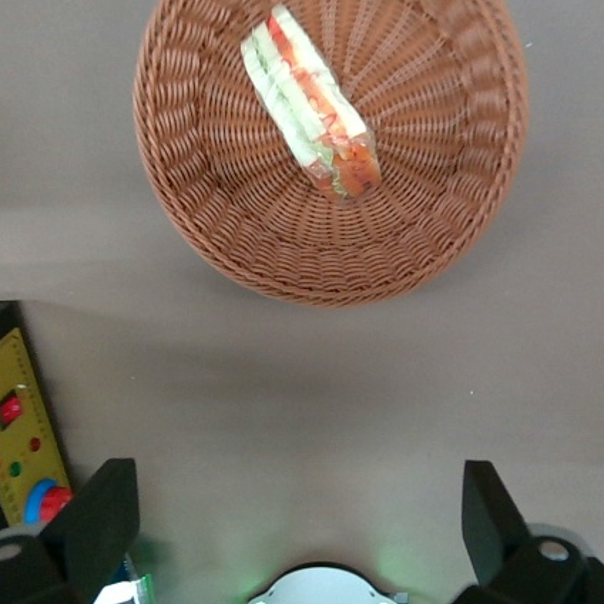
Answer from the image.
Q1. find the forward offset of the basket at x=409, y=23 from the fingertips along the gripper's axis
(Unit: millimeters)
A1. Around 299 mm forward.

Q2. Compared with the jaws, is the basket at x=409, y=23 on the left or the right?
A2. Right, as far as I can tell.

